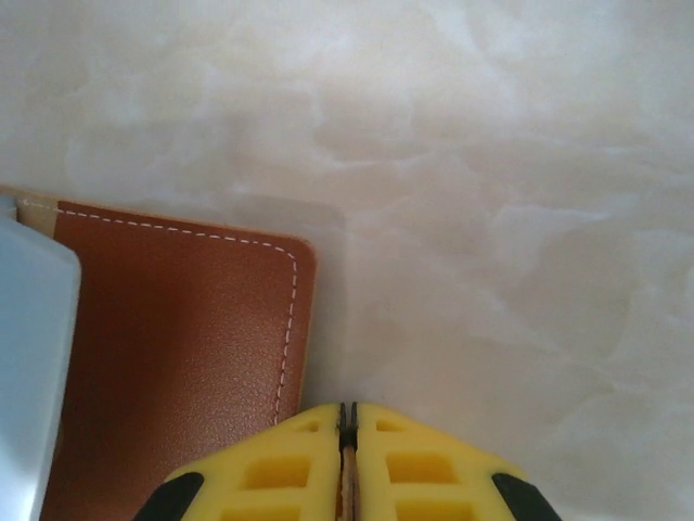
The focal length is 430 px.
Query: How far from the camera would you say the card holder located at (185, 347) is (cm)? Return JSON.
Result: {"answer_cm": 9.7}
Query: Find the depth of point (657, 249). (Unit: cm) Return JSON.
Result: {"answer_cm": 8.1}
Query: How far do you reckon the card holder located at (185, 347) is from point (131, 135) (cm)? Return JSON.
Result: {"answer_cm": 5.0}
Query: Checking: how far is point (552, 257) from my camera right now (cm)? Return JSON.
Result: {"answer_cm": 8.4}
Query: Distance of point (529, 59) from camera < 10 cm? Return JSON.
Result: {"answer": true}
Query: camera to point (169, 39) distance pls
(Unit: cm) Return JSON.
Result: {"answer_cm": 9.3}
